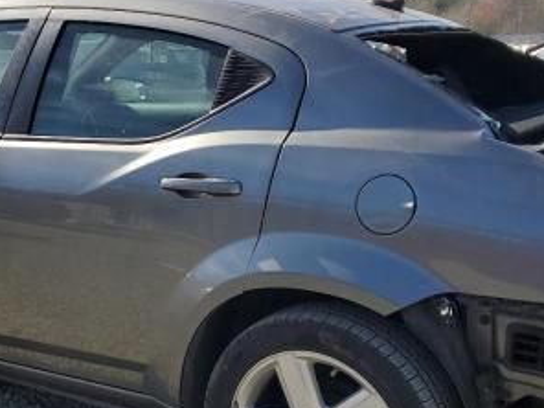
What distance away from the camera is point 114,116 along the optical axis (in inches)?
125

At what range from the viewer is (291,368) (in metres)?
2.81

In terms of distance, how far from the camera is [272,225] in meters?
2.80

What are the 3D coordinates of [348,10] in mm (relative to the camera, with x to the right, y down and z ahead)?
(262, -673, 3378)

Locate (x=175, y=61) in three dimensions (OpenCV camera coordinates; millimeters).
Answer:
(-319, -468, 3141)

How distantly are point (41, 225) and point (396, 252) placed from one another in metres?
1.22

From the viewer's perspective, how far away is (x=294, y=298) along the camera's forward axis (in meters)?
2.88

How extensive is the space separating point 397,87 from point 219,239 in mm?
687

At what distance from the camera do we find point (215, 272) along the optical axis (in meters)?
2.86

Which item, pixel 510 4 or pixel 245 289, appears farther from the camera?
pixel 510 4

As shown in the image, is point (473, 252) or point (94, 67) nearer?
point (473, 252)

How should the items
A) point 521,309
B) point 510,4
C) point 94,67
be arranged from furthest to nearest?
1. point 510,4
2. point 94,67
3. point 521,309

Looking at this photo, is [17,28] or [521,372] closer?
[521,372]

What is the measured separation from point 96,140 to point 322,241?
2.94 feet

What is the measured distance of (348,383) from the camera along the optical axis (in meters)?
2.84

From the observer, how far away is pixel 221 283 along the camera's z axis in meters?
2.86

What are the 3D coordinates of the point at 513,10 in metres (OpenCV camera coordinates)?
(9.35, -7.52, 38.26)

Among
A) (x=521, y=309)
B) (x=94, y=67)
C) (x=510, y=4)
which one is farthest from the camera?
(x=510, y=4)

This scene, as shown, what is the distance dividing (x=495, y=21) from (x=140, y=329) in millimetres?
35788

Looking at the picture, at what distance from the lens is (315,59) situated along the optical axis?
293 cm

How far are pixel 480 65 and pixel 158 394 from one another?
1.64 metres

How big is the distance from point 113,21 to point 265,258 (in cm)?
107

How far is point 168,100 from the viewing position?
10.2ft
